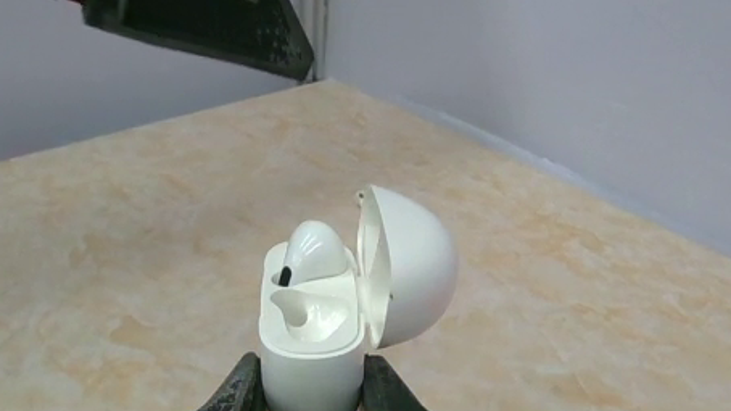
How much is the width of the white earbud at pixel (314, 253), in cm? 1.3 cm
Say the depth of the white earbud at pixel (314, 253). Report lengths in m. 0.136 m
